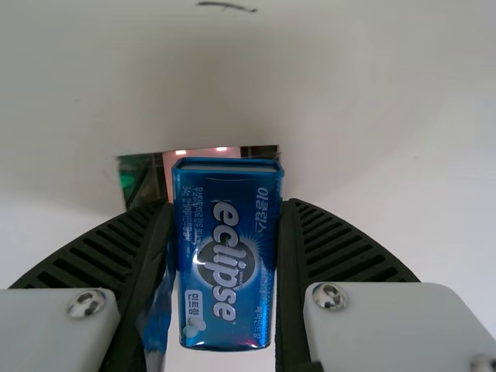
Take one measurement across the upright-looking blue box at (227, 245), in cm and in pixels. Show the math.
Actual size ≈ 7.7 cm
Endpoints: (227, 159), (227, 350)
Apparent size = 350 - 159 = 191 px
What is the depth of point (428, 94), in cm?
13.4
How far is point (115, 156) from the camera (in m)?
0.123
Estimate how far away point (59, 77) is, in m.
0.112
